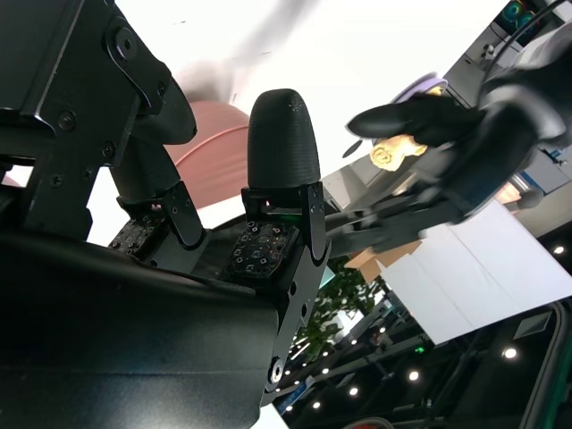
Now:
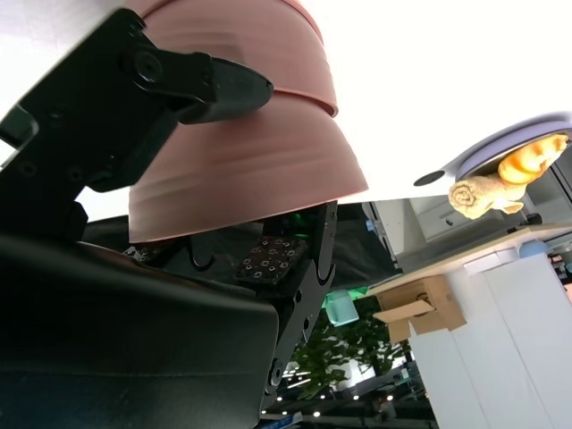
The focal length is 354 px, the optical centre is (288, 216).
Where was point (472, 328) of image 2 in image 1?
[427, 244]
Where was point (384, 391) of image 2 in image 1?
[376, 326]
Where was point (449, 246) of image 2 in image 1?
[386, 184]
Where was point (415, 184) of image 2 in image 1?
[343, 156]
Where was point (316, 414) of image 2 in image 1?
[325, 371]
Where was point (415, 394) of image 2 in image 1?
[402, 318]
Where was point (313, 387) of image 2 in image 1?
[314, 348]
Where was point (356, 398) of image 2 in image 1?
[354, 342]
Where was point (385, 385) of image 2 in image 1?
[375, 321]
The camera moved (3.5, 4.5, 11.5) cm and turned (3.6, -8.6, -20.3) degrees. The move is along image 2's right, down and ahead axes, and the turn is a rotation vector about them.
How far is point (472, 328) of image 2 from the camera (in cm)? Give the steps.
Match in image 1: (427, 244)
Lens distortion: small
With the camera's turn undone = (427, 244) rotated by (-3.6, 8.6, 20.3) degrees = (469, 329)
Disparity in x = 469 - 472 = -3 px, too small to triangulate
Estimated depth ≈ 195.3 cm
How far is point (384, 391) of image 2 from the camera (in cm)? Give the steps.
Match in image 1: (376, 326)
Lens distortion: small
With the camera's turn undone = (376, 326) rotated by (-3.6, 8.6, 20.3) degrees = (385, 391)
Disparity in x = 385 - 384 = 1 px, too small to triangulate
Estimated depth ≈ 426.0 cm
